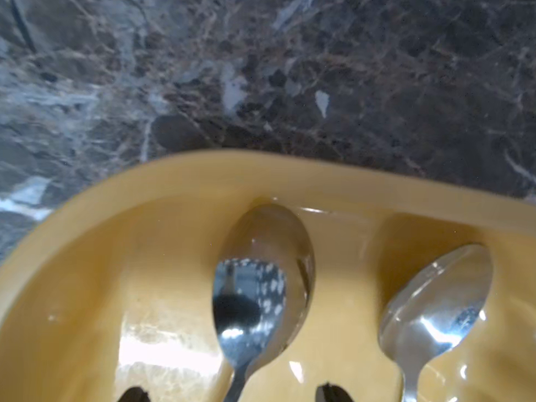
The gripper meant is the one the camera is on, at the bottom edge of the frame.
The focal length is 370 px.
**From the jaws, how far left or right is the spoon @ <431, 314> (mm)? A rough figure will do. Tell me briefly.**
65 millimetres right, roughly.

**How far should I advance the hand so its fingertips are level with the spoon @ <431, 314> (mm)? A rough figure will do. Tell me briefly.**
29 millimetres.

